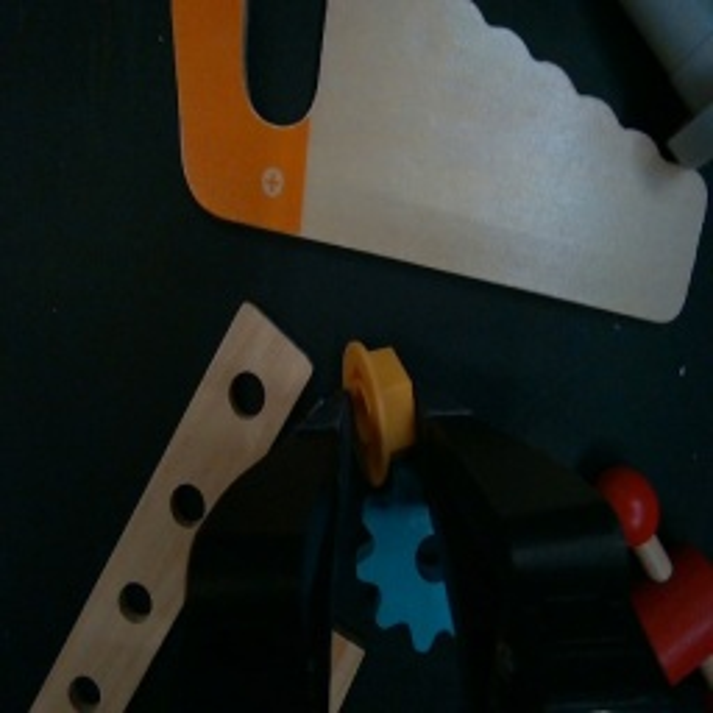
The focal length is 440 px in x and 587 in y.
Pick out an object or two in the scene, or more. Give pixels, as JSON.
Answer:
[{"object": "toy saw", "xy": [460, 154]}, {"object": "holed wooden strip", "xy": [176, 522]}, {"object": "yellow nut", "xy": [374, 405]}, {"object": "blue gear", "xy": [413, 566]}]

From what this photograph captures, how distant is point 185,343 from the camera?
138 millimetres

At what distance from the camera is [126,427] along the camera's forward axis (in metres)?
0.140

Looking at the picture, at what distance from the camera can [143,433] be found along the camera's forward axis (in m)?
0.141
